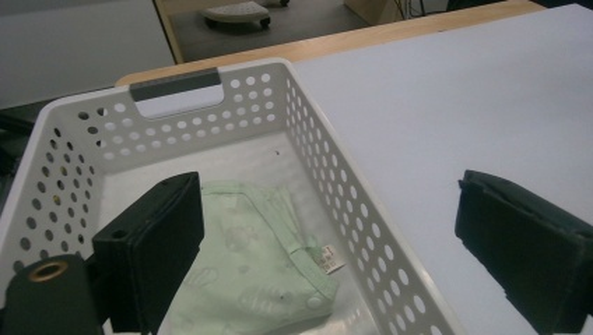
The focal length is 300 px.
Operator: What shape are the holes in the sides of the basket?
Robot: Round or oval
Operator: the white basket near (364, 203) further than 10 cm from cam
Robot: yes
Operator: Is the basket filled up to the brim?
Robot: No, most of the space inside it is empty.
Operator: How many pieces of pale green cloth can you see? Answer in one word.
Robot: One
